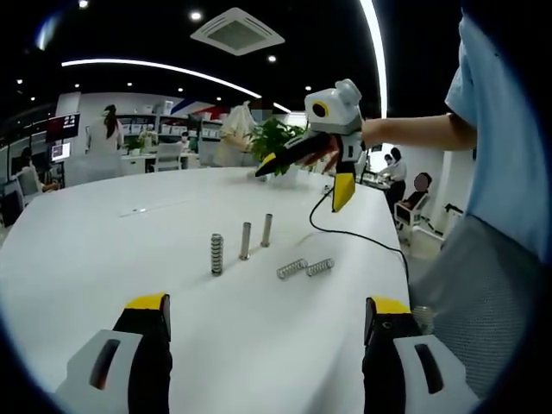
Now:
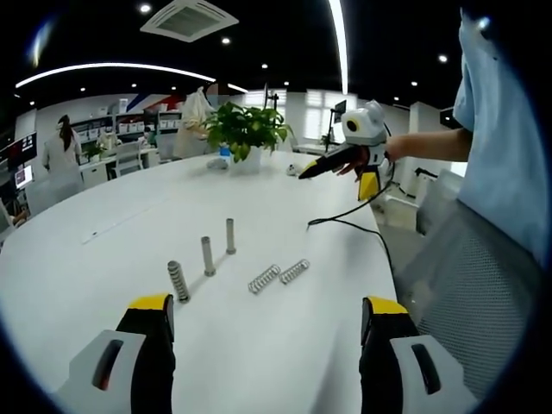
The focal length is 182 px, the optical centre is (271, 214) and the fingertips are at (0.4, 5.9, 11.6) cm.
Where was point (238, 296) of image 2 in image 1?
[267, 279]
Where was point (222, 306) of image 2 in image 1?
[251, 285]
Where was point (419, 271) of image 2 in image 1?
[433, 283]
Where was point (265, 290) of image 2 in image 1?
[291, 279]
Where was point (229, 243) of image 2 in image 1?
[265, 237]
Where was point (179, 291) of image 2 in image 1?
[215, 264]
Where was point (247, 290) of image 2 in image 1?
[275, 275]
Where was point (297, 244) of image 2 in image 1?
[324, 247]
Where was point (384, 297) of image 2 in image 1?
[389, 298]
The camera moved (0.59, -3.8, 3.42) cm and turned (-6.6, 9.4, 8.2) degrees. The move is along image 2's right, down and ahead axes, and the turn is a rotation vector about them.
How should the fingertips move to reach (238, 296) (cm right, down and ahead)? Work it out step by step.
Match in image 1: (267, 279)
Lens distortion: too large to triangulate
Depth ≈ 20.5 cm
Right of the camera ≈ -4.0 cm
Down from the camera ≈ 10.0 cm
Offset = (right, down, depth) - fingertips = (-4.0, 10.0, 20.5) - (0.4, 5.9, 11.6) = (-4.4, 4.1, 8.9) cm
If I closed now, would that point be between the fingertips? no
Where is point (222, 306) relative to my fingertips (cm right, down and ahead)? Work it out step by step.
Match in image 1: (251, 285)
Lens distortion: too large to triangulate
Depth ≈ 18.8 cm
Right of the camera ≈ -5.6 cm
Down from the camera ≈ 10.7 cm
Offset = (right, down, depth) - fingertips = (-5.6, 10.7, 18.8) - (0.4, 5.9, 11.6) = (-6.0, 4.8, 7.2) cm
If I closed now, would that point be between the fingertips? no
